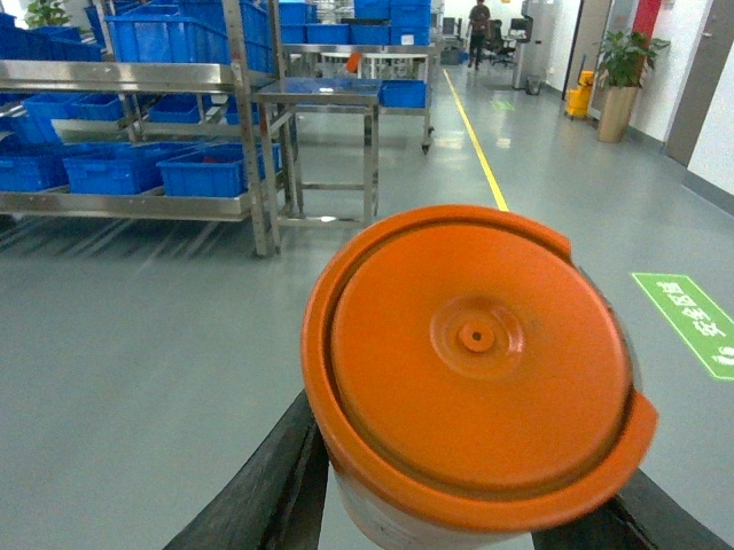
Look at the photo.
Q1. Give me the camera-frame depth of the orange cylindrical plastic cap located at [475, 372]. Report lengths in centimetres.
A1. 6.5 cm

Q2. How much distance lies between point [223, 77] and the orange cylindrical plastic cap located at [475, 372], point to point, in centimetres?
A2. 199.8 cm

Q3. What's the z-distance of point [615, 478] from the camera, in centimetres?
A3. 6.2 cm

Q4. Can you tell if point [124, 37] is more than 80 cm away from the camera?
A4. yes

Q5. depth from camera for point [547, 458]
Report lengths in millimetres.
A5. 62 mm

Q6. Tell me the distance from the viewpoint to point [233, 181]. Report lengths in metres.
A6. 2.022 m

